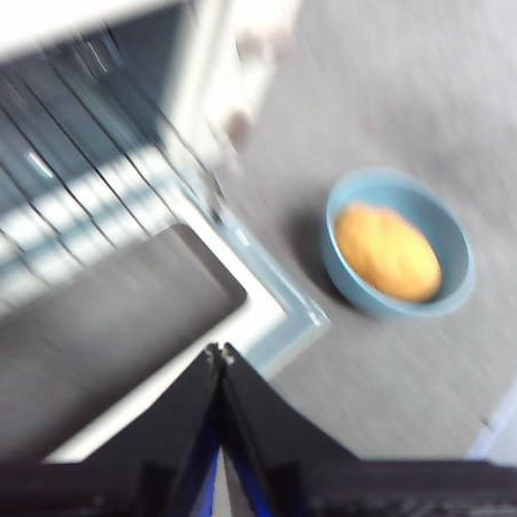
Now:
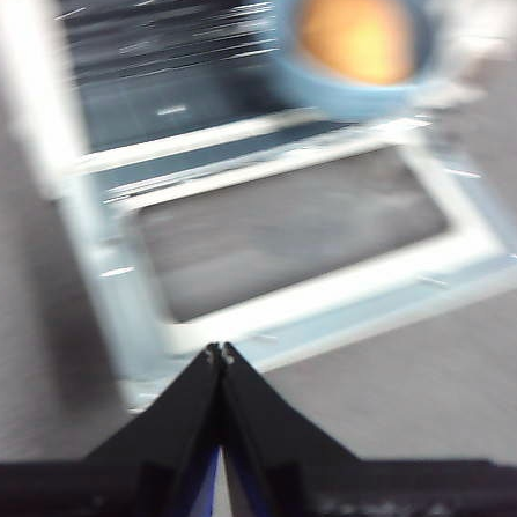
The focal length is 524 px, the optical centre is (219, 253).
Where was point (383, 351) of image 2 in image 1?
hidden
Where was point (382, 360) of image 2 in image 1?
hidden
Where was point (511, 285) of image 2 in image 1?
[306, 345]
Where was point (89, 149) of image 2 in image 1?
out of view
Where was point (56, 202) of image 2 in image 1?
out of view
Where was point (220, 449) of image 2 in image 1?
on the gripper
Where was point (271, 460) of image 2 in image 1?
on the gripper
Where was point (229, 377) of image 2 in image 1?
on the gripper
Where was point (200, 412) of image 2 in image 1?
on the gripper
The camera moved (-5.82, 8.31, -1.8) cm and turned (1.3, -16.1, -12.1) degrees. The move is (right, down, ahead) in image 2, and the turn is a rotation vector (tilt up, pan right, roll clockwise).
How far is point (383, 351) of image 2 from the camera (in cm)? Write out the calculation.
Match in image 1: hidden, so can't triangulate
Depth by eye ~ 36.1 cm
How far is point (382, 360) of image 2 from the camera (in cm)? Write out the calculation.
Match in image 1: hidden, so can't triangulate
Depth by eye ~ 35.8 cm
